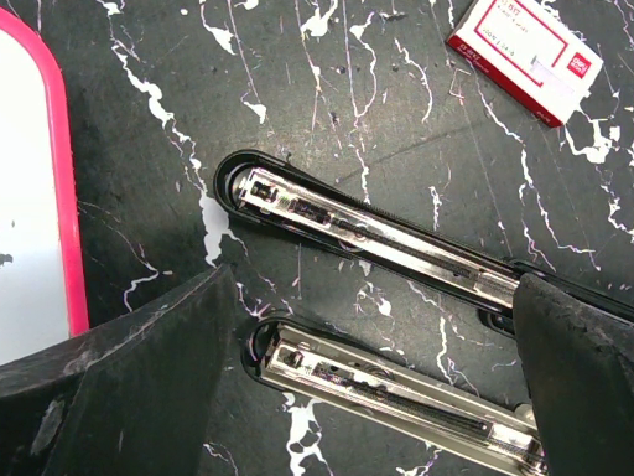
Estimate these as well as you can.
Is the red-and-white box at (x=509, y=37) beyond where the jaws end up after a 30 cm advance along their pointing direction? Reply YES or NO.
NO
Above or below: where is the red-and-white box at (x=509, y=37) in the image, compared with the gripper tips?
above
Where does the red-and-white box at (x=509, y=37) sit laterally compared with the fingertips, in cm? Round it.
right by 6
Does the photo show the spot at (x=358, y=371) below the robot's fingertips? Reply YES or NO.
YES
